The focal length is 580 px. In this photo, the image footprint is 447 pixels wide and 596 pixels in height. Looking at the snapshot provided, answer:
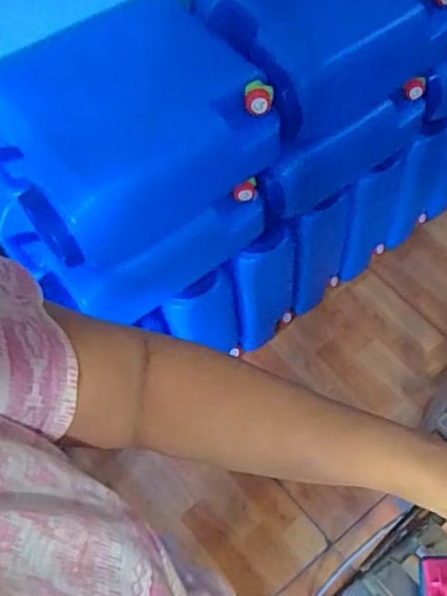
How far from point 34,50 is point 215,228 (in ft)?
1.309

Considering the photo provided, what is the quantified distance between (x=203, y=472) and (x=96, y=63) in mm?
899

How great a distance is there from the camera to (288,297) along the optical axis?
58.24 inches

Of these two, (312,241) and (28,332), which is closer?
(28,332)

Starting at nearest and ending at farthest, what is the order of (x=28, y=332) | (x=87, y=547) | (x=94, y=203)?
(x=87, y=547)
(x=28, y=332)
(x=94, y=203)

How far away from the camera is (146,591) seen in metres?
0.280

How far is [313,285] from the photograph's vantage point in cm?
153.9

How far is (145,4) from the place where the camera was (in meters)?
1.123

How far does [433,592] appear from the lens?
650 mm

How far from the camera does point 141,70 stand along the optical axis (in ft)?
3.514

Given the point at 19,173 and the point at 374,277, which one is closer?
the point at 19,173

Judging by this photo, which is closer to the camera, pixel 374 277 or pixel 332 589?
pixel 332 589

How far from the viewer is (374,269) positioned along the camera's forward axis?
1712 mm

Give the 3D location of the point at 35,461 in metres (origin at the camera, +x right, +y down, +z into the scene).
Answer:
(-0.084, 0.075, 0.269)

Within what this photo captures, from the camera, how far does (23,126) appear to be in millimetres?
1033

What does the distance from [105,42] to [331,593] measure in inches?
46.08

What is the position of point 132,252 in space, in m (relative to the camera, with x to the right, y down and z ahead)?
(-0.147, -0.070, 1.038)

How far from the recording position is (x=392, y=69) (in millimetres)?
1138

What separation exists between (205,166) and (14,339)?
77.5 centimetres

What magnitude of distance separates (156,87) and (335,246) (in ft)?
2.017

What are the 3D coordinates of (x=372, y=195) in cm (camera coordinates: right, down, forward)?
(36.9, -24.5, 143.6)

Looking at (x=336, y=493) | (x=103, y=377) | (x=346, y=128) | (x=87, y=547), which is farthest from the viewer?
(x=336, y=493)

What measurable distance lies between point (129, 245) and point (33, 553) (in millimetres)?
820
